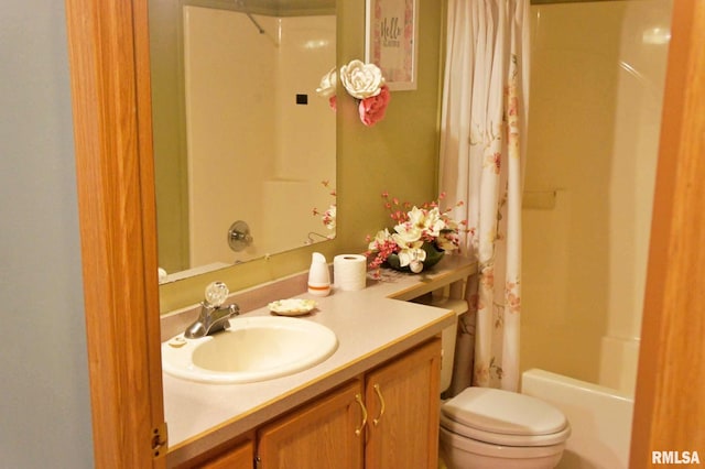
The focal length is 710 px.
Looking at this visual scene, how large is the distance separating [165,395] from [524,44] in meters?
1.94

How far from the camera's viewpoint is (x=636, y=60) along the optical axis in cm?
304

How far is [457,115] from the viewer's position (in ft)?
9.36

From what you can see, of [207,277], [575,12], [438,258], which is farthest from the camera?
[575,12]

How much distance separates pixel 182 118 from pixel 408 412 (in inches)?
40.5

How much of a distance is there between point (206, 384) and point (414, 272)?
1121 mm

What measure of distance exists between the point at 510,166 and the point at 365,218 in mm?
611

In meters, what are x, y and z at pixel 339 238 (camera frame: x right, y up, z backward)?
(-0.04, -0.01, -2.50)

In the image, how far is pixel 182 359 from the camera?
1645 millimetres

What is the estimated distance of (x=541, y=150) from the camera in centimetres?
325

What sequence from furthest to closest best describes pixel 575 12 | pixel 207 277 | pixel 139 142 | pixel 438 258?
pixel 575 12 → pixel 438 258 → pixel 207 277 → pixel 139 142

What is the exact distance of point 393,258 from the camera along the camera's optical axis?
2.54 m

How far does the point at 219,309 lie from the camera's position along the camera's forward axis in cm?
183

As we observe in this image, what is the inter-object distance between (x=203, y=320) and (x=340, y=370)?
0.40 m

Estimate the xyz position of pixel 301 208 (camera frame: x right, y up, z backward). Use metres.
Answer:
(-0.17, 0.08, -2.32)

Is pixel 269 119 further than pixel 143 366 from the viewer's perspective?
Yes

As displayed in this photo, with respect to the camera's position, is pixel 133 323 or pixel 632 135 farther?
pixel 632 135

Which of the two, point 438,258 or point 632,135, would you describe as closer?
point 438,258

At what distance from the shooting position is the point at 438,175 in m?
2.99

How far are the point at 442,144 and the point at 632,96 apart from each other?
0.90 m

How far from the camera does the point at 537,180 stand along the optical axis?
327 centimetres

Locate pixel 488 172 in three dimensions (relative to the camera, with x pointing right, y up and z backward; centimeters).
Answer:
(52, 24, -273)

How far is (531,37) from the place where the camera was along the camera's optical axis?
3146 millimetres
